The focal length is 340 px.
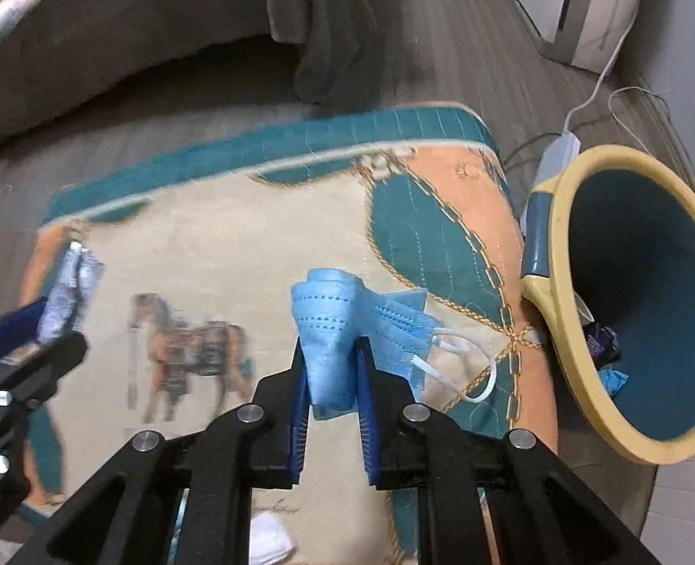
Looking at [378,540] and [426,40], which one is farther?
[426,40]

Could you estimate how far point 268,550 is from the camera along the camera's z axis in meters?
0.163

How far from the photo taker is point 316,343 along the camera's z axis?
0.100m

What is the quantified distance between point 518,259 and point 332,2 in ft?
1.939

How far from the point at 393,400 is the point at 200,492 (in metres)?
0.050

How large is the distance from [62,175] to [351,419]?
1.005 metres

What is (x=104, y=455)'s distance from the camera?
0.203m

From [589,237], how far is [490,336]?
22.0 cm

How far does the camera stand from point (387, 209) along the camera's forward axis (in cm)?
24.3

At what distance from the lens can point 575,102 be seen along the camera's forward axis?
57.1 centimetres

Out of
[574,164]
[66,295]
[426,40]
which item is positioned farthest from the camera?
[426,40]

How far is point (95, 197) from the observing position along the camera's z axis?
0.941 ft

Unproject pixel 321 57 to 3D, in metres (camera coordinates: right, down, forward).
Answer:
(-0.046, -0.432, 0.552)

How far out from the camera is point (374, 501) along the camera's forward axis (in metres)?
0.176

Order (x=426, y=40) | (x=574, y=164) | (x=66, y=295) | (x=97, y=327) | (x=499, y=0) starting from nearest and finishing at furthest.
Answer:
(x=66, y=295), (x=574, y=164), (x=97, y=327), (x=426, y=40), (x=499, y=0)

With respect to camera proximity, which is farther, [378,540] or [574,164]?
[574,164]

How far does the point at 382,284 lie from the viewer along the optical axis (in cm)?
22.6

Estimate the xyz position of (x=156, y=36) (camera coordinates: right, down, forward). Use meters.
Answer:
(-0.410, -0.530, 0.506)

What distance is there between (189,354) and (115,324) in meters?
0.086

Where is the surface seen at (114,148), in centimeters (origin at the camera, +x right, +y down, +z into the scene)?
(-59.2, -33.8, 66.7)

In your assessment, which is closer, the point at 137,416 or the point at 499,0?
the point at 137,416

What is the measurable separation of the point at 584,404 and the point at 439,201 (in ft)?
0.565

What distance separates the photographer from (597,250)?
1.033 ft
